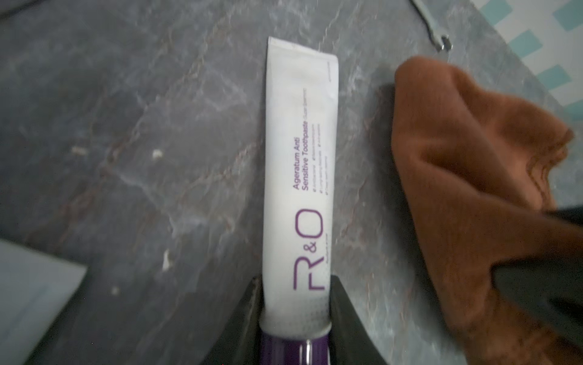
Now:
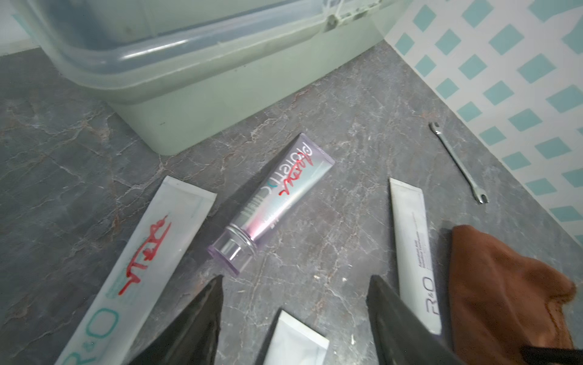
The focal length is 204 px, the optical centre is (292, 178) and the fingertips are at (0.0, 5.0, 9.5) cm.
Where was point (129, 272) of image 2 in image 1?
out of view
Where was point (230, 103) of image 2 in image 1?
out of view
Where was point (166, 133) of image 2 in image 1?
out of view
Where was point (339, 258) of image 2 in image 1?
[149, 115]
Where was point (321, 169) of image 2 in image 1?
out of view
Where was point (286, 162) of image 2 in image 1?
out of view
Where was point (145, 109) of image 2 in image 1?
out of view
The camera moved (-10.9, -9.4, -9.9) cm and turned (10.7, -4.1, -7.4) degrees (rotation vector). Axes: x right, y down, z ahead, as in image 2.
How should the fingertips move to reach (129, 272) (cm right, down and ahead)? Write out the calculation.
Match in image 1: out of view, so can't triangulate
Estimated depth: about 14.0 cm
Right of the camera: about -11.2 cm
Down from the camera: about 6.1 cm
Offset = (right, down, depth) - fingertips = (-11.2, 6.1, 14.0) - (0.0, 5.0, 9.5) = (-11.2, 1.1, 4.5) cm
Between the fingers? no
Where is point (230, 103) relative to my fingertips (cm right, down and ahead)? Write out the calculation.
Match in image 1: out of view, so can't triangulate
Estimated depth: about 18.5 cm
Right of the camera: about -5.6 cm
Down from the camera: about -6.3 cm
Offset = (right, down, depth) - fingertips = (-5.6, -6.3, 18.5) - (0.0, 5.0, 9.5) = (-5.6, -11.3, 9.0) cm
Between the fingers? no
